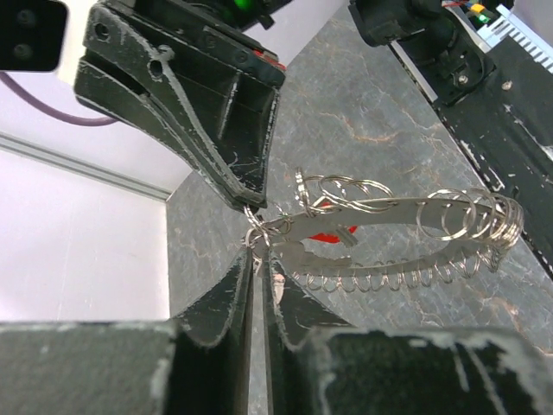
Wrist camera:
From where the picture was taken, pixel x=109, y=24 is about 6.7in away.
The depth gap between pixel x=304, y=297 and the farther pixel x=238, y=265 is 1.1in.
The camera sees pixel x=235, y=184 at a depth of 6.1in.
